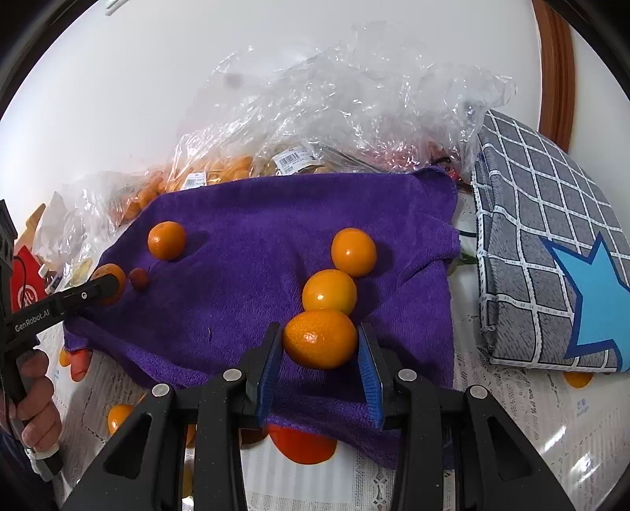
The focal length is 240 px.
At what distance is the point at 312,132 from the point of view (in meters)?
0.27

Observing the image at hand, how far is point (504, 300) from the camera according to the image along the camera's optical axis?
0.12m

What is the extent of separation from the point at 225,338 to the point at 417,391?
0.13 meters

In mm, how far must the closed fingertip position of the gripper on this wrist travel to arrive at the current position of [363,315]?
33

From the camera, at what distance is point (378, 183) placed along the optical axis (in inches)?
8.39

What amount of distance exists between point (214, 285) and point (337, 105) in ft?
0.85

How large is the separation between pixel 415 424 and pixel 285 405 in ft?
0.19

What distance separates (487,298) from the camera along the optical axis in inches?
5.10

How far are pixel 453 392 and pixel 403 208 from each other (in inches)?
6.34

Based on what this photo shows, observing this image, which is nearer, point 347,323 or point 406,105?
point 347,323

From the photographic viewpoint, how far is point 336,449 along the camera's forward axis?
10.2 centimetres

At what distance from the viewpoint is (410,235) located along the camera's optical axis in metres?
0.17

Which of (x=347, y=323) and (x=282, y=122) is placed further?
(x=282, y=122)

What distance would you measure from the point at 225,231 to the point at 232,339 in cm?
13.2

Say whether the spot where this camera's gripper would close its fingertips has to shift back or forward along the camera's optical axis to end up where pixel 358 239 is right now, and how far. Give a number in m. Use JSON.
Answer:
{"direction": "forward", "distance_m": 0.033}

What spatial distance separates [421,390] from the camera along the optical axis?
0.07 m

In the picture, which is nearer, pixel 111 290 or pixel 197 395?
pixel 197 395

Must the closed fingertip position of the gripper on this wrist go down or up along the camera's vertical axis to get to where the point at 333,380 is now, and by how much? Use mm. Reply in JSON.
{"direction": "down", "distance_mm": 26}

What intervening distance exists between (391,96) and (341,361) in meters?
0.26

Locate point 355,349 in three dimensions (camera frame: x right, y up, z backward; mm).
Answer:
(17, -40, -112)

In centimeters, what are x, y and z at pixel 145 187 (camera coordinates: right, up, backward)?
(-31.0, 14.3, -33.5)

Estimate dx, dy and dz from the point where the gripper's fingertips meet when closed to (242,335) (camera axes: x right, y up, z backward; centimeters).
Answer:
(-5.3, -0.9, -2.5)

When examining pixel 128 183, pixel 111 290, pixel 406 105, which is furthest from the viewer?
pixel 128 183

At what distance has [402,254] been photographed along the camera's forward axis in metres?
0.17

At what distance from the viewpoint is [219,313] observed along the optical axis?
169 mm

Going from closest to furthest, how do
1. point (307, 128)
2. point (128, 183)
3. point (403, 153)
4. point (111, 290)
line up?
point (111, 290), point (403, 153), point (307, 128), point (128, 183)

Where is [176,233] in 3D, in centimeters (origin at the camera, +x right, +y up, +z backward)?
(-14.5, 3.5, -21.3)
